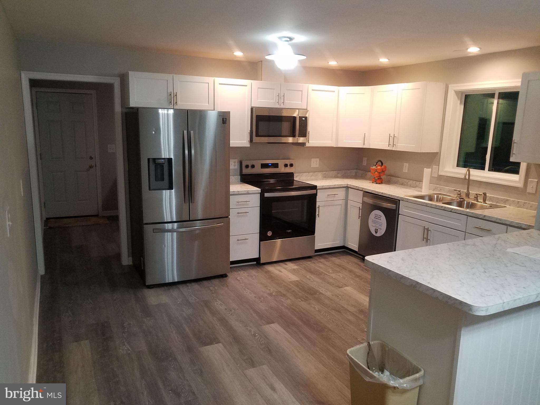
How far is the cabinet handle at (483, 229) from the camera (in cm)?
350.1
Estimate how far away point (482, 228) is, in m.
3.494
